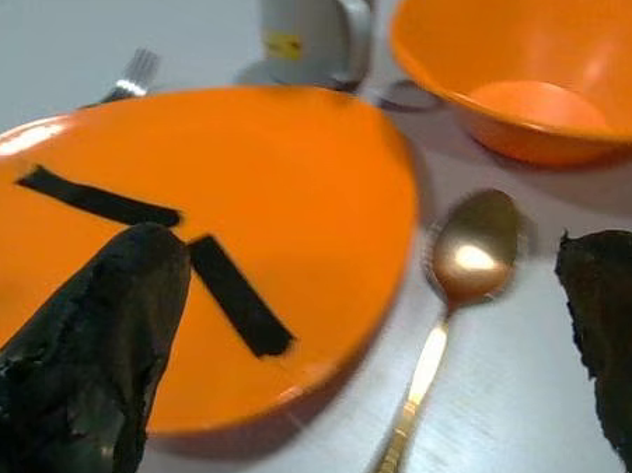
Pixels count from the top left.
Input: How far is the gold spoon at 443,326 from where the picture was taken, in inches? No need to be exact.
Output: 9
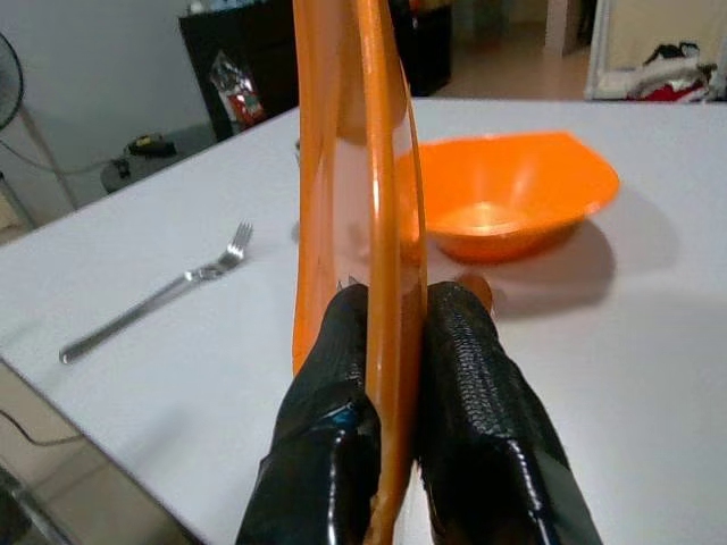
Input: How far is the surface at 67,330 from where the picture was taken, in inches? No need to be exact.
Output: 15
